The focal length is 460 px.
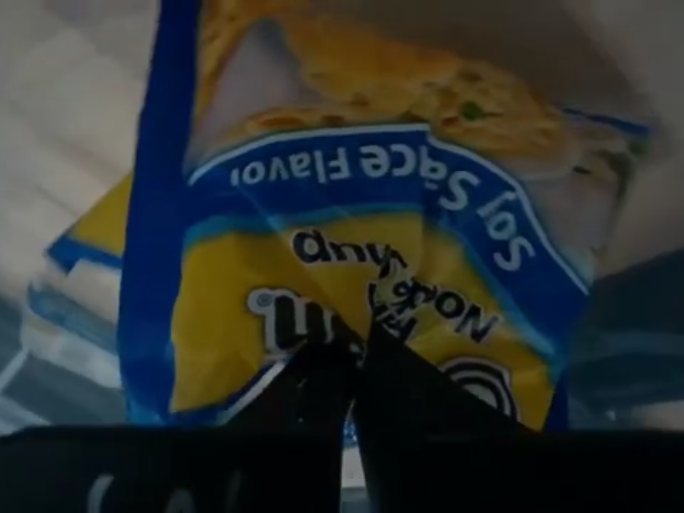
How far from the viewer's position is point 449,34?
157mm

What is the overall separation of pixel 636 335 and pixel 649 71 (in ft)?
0.426

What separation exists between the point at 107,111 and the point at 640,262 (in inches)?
10.15

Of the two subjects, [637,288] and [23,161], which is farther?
[23,161]

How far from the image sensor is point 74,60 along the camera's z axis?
0.683 feet

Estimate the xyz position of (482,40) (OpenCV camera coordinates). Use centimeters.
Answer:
(4.6, -7.2, 15.6)

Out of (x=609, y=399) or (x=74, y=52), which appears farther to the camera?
(x=609, y=399)

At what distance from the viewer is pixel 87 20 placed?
19.2 cm

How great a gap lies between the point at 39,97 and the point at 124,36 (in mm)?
77

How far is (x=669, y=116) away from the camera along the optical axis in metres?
0.159

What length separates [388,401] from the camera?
0.071m

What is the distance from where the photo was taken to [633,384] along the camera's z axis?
23.6cm

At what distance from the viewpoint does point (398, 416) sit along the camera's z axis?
0.219 ft

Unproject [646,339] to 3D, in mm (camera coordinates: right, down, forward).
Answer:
(144, 40, 226)

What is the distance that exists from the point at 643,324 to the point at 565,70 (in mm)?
133

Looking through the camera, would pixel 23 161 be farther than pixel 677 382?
Yes

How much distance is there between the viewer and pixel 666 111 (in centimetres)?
15.8
